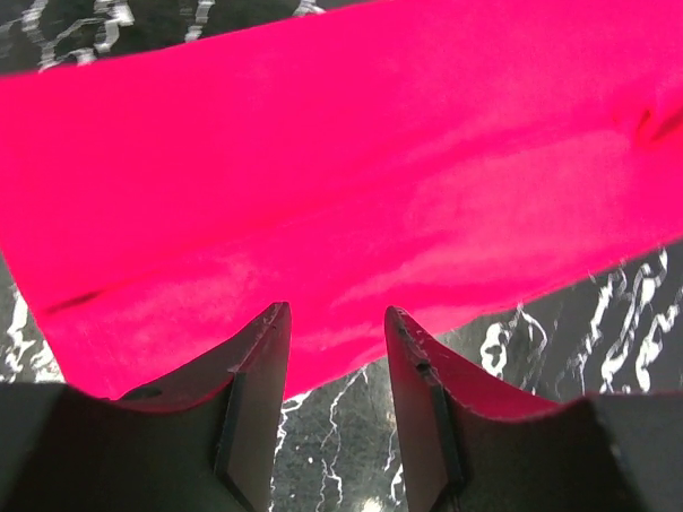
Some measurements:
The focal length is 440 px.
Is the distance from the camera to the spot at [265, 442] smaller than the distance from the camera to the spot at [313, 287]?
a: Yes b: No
a
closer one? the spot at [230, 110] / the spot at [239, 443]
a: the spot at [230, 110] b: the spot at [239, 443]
b
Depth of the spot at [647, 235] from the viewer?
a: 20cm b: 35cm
b
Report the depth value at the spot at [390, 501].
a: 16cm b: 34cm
b
